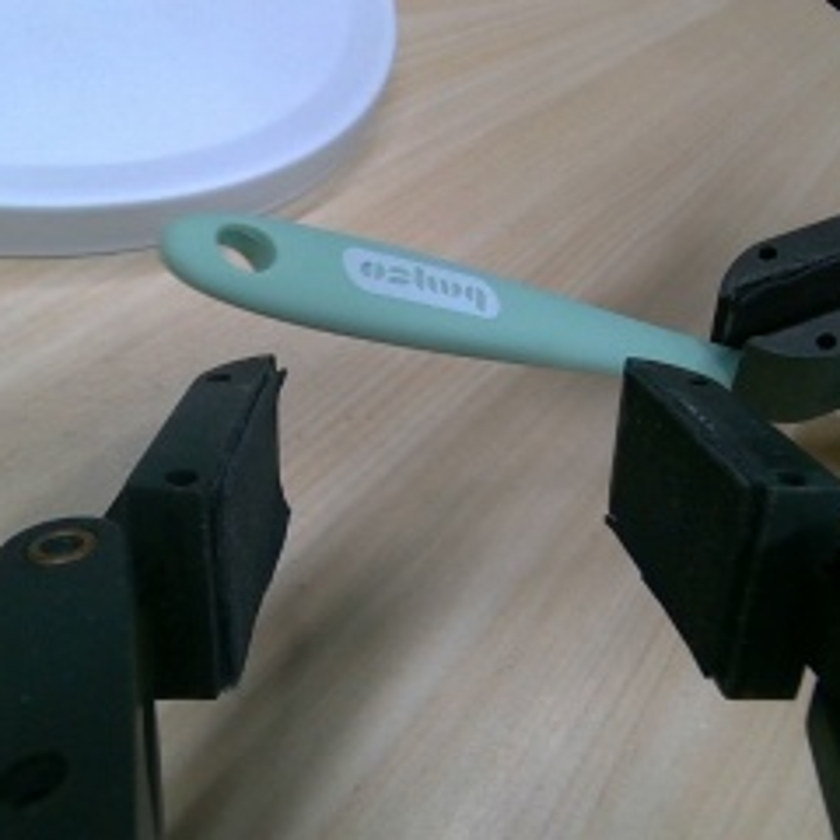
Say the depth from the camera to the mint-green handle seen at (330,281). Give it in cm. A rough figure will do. Somewhere near 9 centimetres.
